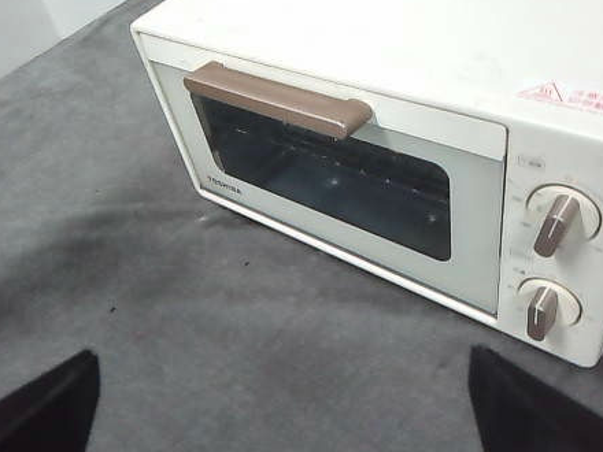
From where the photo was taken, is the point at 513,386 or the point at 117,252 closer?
the point at 513,386

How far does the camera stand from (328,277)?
51.9cm

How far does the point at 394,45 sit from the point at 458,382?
232 mm

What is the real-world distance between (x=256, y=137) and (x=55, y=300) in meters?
0.239

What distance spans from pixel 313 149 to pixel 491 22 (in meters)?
0.146

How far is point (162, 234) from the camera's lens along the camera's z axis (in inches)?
23.24

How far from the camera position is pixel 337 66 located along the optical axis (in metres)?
0.369

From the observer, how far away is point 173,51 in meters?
0.448

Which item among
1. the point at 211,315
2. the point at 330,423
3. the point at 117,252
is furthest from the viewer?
the point at 117,252

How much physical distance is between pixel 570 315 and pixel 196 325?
28.1 cm

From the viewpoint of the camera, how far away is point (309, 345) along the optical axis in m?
0.474

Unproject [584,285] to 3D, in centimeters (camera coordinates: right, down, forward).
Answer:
(15.7, 3.3, 35.0)

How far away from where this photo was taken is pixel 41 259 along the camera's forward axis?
0.595m

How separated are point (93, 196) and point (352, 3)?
36.4cm

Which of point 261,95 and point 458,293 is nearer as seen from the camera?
point 261,95

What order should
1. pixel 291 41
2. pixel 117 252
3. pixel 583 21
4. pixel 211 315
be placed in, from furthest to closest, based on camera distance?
pixel 117 252, pixel 211 315, pixel 291 41, pixel 583 21

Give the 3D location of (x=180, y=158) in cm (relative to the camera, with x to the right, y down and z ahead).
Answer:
(-13.3, -7.4, 67.2)

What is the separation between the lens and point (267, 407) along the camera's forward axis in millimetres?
443

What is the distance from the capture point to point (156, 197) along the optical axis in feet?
2.069

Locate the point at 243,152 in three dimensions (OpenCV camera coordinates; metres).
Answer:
(-0.049, -0.061, 0.514)

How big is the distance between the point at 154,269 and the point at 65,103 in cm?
35.6

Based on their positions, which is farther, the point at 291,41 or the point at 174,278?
the point at 174,278

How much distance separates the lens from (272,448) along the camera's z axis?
421 millimetres
